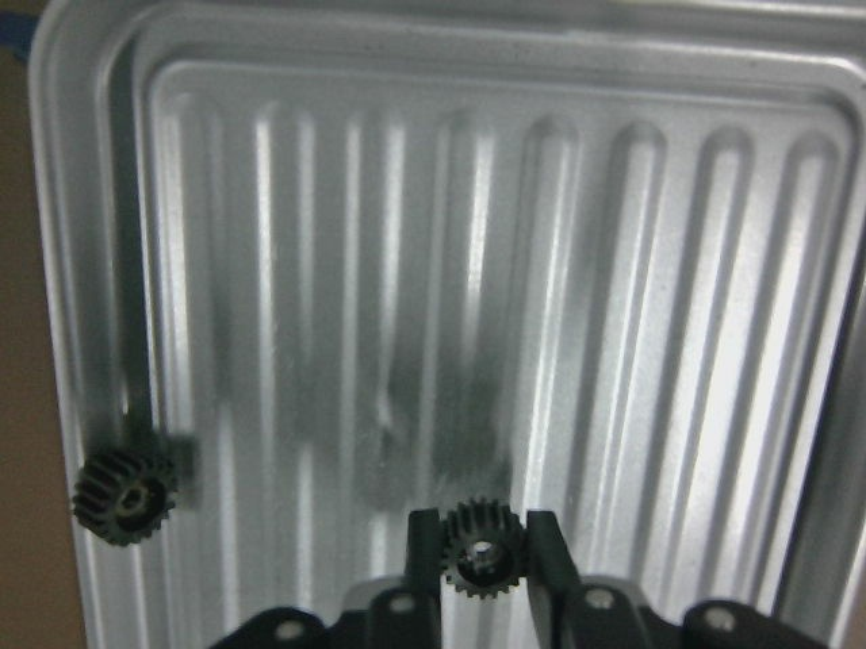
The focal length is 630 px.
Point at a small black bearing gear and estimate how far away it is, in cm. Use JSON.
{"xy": [125, 487], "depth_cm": 14.8}
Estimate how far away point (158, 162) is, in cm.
14.5
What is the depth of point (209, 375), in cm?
15.9
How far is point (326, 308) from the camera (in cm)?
15.5
